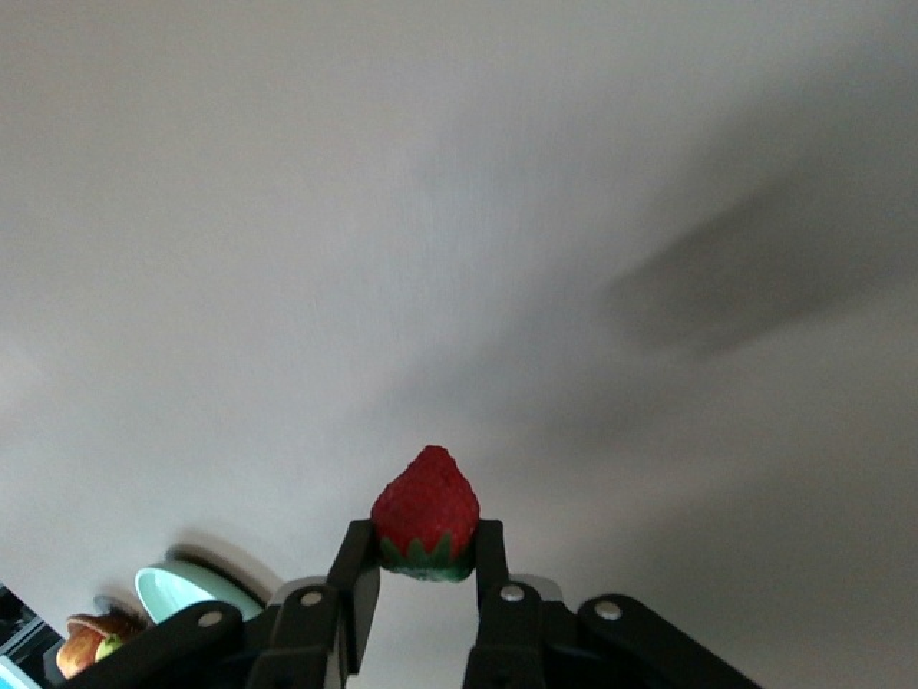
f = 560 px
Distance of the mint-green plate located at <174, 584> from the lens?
51.1 cm
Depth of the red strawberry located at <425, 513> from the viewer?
14.6 cm
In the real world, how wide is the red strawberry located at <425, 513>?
2.9 cm
